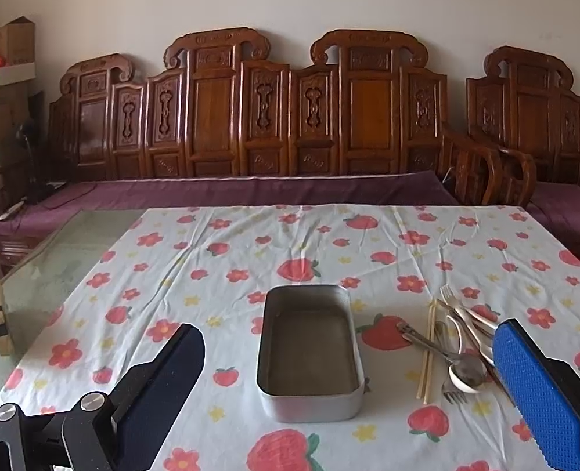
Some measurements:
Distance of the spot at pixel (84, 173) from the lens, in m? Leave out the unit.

1.672

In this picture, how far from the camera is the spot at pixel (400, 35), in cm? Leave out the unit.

132.4

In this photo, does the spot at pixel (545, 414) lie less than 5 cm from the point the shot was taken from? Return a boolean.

false

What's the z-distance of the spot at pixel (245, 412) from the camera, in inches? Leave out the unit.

15.6

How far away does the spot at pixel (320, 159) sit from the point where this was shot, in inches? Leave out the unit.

60.1

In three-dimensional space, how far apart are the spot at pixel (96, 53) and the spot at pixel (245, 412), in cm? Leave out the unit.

190.3

